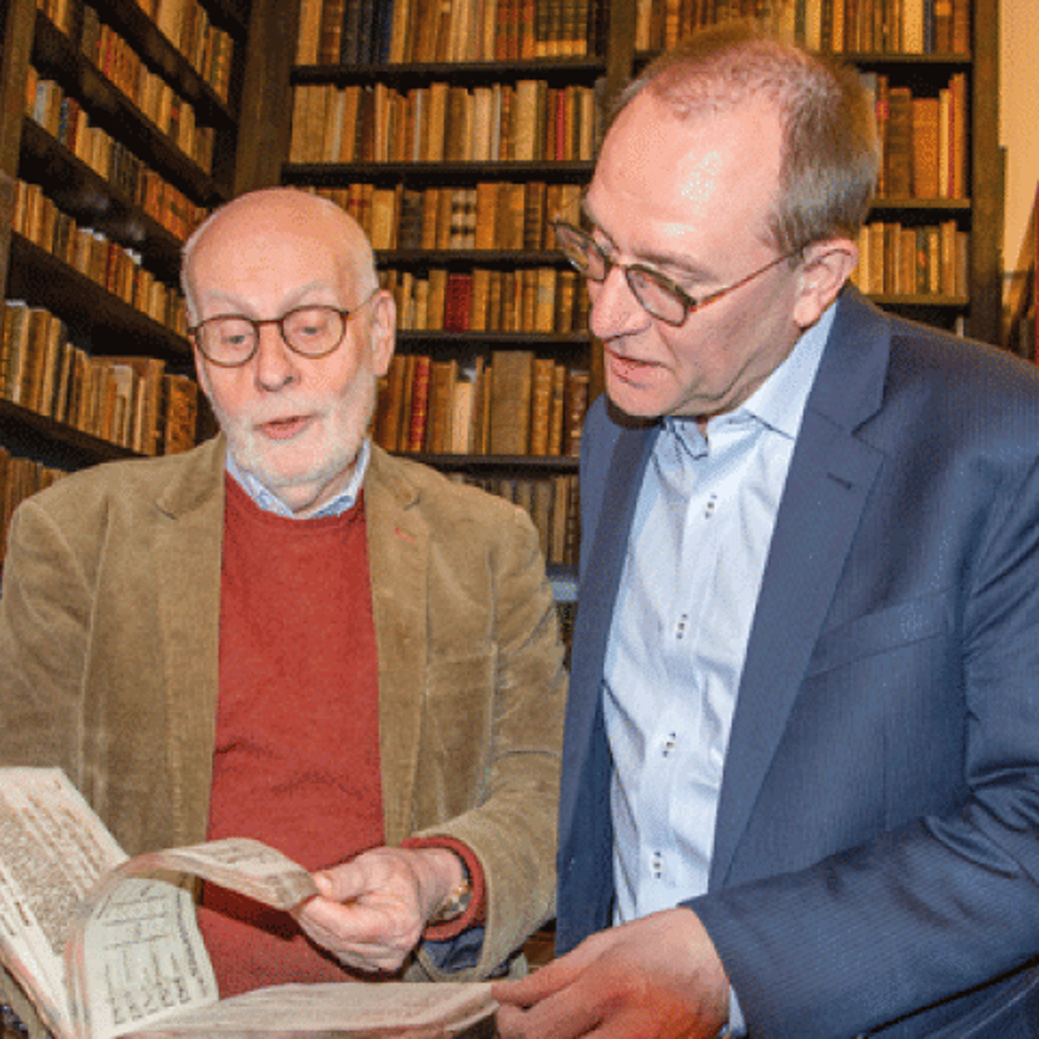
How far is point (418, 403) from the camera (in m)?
4.164
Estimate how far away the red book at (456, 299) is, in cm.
425.0
